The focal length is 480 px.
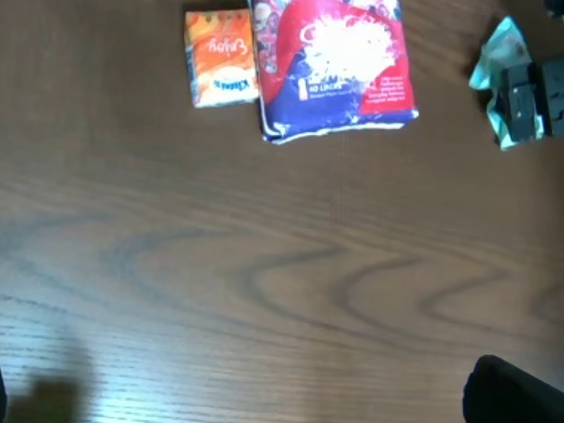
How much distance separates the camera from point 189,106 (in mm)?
412

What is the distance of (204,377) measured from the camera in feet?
1.38

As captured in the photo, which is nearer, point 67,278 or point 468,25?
point 67,278

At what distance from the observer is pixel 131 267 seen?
0.40 meters

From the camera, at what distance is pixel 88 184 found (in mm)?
383

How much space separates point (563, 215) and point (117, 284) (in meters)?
0.48

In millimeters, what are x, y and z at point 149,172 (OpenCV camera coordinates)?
(-113, -33, 400)

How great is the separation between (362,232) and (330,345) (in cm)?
11.1

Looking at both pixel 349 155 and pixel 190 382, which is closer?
pixel 190 382

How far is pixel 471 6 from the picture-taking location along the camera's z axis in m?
0.51

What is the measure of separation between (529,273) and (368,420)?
235 millimetres

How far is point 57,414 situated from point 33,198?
179mm

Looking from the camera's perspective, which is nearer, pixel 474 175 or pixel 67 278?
pixel 67 278

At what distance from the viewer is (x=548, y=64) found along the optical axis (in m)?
0.43

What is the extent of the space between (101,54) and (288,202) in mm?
206

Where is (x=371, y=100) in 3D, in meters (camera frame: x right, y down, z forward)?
(0.073, -0.092, 0.408)

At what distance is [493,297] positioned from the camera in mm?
527

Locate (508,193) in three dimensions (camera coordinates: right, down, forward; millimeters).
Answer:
(236, -19, 532)

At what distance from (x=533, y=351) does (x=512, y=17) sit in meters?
0.36

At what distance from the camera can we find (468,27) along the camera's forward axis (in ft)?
1.68

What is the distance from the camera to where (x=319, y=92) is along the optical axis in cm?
39.1

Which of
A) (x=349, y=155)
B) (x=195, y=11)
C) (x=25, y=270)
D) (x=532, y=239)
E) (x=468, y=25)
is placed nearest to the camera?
(x=25, y=270)

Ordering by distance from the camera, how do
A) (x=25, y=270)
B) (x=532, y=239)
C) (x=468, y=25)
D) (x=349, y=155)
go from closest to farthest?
(x=25, y=270) < (x=349, y=155) < (x=468, y=25) < (x=532, y=239)
